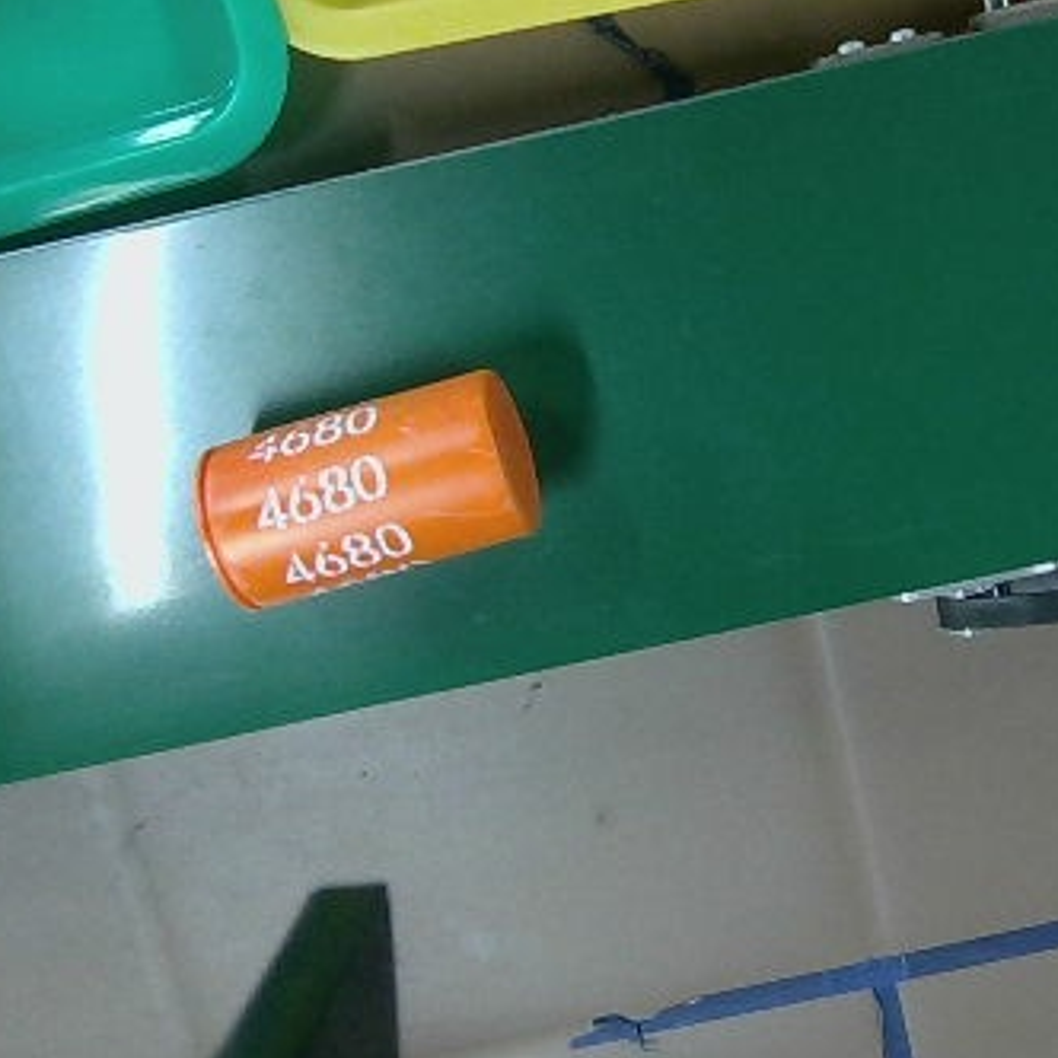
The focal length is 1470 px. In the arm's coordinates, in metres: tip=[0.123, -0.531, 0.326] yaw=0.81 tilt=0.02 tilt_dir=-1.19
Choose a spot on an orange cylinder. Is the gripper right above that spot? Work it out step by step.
Orange cylinder: pixel (390, 485)
Going straight down, the gripper lands at: (780, 483)
Offset right in the picture: about -0.102 m
Offset up in the picture: about 0.006 m
Picture right, in the arm's axes = (cos(yaw), sin(yaw)) = (cos(0.81), sin(0.81)) = (0.689, 0.724)
Picture up, in the arm's axes = (-sin(yaw), cos(yaw)) = (-0.724, 0.689)
Move = offset right * picture right + offset up * picture up = -0.102 * (0.689, 0.724) + 0.006 * (-0.724, 0.689) = (-0.075, -0.070) m
Target = tip + move = (0.123, -0.531) + (-0.075, -0.070) = (0.048, -0.601) m
Length of the move = sqrt((-0.075)^2 + (-0.070)^2) = 0.103 m
Lined up (within 0.02 m)? 0.103 >= 0.02, so no
